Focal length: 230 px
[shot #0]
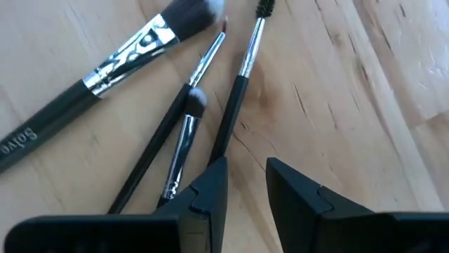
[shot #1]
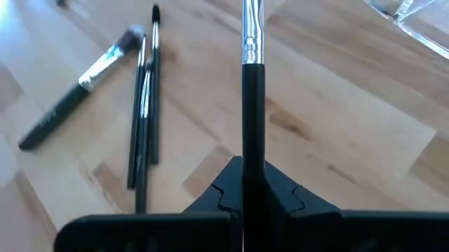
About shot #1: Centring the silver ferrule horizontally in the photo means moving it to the right.
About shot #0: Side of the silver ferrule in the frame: left.
